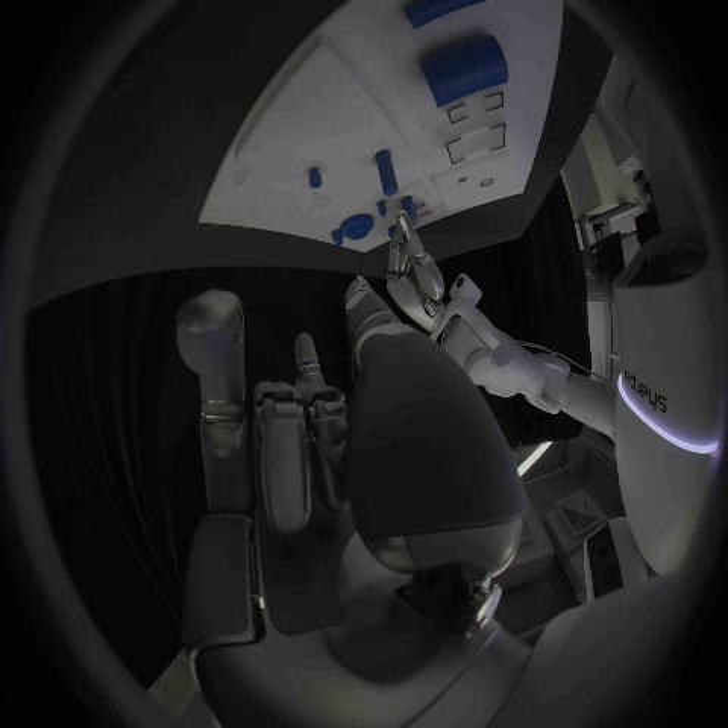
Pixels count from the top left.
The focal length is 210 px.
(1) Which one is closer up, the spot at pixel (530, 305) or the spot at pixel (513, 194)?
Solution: the spot at pixel (513, 194)
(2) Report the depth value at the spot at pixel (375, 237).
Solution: It's roughly 42.3 cm from the lens.
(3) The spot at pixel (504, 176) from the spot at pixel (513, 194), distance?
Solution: About 8.8 cm, straight-line.
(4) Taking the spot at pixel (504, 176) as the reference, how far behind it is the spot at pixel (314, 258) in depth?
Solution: Looks like 23.7 cm.
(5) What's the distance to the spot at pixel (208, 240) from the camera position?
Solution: Approximately 24.1 cm.
